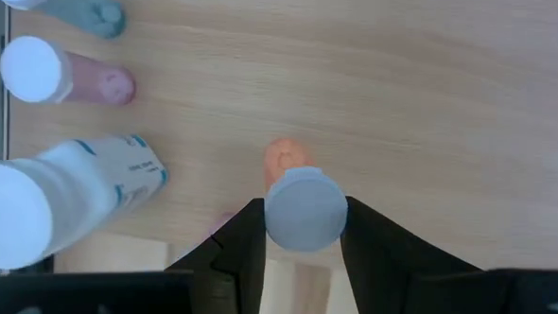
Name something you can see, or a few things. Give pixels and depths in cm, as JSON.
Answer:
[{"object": "blue label", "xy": [119, 193], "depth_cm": 13.5}, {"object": "orange medicine bottle", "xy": [285, 157], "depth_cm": 14.9}]

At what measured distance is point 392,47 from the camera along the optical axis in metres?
0.169

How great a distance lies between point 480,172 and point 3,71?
0.235 meters

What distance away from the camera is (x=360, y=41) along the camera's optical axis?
17.0 centimetres

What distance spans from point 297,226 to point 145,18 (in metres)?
0.155

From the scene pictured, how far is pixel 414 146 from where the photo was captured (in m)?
0.175

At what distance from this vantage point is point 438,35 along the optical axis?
167 mm

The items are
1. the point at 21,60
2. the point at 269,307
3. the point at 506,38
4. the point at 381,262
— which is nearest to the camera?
the point at 381,262

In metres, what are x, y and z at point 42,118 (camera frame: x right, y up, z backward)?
(-0.148, 0.024, -0.186)

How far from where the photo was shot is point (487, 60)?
6.58 inches

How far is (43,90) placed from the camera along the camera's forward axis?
0.396ft

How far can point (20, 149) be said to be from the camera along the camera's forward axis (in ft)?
0.619

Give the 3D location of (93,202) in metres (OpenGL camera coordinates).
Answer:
(-0.076, -0.019, -0.123)

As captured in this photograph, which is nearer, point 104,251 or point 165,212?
point 165,212

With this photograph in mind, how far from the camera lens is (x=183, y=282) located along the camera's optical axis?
0.117 ft

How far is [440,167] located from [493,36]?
0.075 meters

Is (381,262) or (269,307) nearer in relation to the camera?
(381,262)

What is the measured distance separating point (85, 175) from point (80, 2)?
8.5 cm
